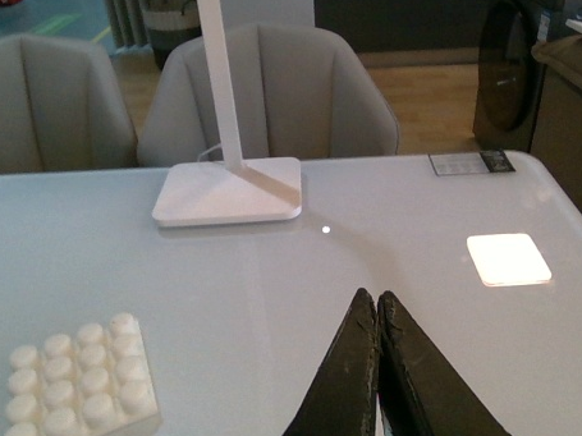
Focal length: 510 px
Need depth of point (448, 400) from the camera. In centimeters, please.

7.1 cm

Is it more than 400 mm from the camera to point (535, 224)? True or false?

true

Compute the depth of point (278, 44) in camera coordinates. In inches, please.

41.0 in

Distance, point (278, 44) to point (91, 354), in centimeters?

72.2 cm

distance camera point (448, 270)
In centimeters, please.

64.9 cm

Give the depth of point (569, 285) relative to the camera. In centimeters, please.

61.0 cm

